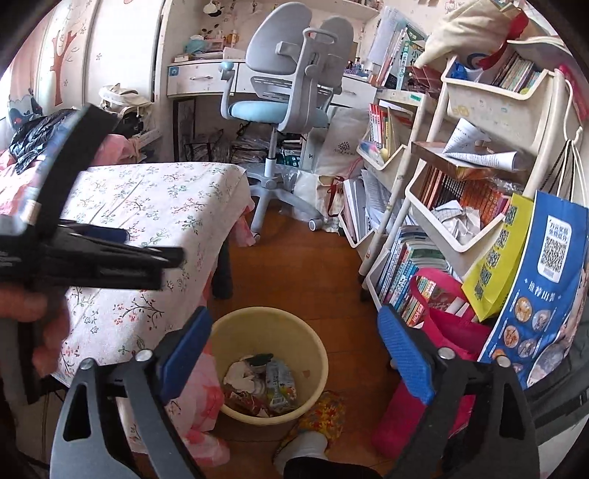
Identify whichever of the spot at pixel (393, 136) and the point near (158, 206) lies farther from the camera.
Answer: Between the spot at pixel (393, 136) and the point near (158, 206), the object deeper in the scene is the spot at pixel (393, 136).
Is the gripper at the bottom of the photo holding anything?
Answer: No, its jaws are open and there is nothing between them.
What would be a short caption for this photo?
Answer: Gripper above a bin in a cluttered room
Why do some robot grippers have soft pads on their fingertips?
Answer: Soft pads grip better and help avoid damaging delicate objects.
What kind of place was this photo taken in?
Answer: A cluttered room in a home
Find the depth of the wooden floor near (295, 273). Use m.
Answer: The range from the camera to the wooden floor near (295, 273) is 0.86 m.
